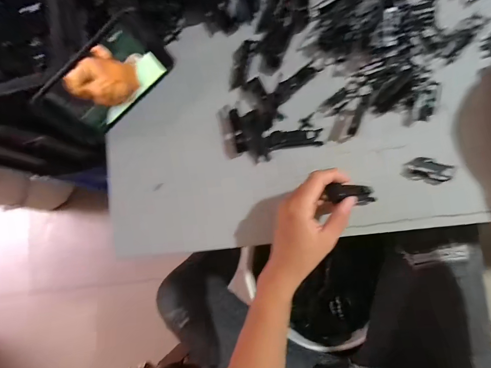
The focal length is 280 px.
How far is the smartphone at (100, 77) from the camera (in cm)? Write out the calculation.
Edges: (38, 113), (138, 16)
Physical size parallel to the image plane ≈ 17.8 cm
Size in the image = sqrt((138 - 38)^2 + (113 - 16)^2) = 139 px
Depth = focal length * physical size / size in the image = 280 * 17.8 / 139 = 35.9 cm
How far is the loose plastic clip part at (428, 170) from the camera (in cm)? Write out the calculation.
Edges: (403, 164), (453, 176)
Physical size parallel to the image plane ≈ 5.8 cm
Size in the image = sqrt((453 - 403)^2 + (176 - 164)^2) = 51 px
Depth = focal length * physical size / size in the image = 280 * 5.8 / 51 = 31.8 cm
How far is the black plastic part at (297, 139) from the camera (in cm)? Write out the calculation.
Edges: (264, 138), (321, 132)
Physical size parallel to the image plane ≈ 6.9 cm
Size in the image = sqrt((321 - 264)^2 + (138 - 132)^2) = 57 px
Depth = focal length * physical size / size in the image = 280 * 6.9 / 57 = 33.9 cm
